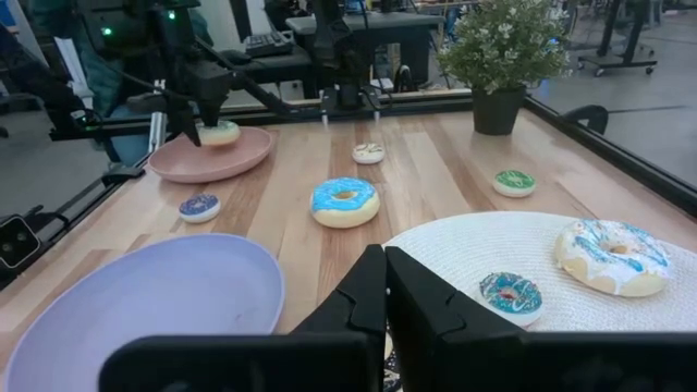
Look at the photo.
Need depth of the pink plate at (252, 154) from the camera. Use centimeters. 59.5cm.
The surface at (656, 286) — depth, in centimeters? 27.9cm.
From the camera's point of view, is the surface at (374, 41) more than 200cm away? No.
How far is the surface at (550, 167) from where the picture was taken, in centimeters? 49.8cm.
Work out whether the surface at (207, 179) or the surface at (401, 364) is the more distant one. The surface at (207, 179).
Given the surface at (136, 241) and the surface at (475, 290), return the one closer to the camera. The surface at (475, 290).
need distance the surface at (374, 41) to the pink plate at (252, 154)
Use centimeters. 70.6cm.
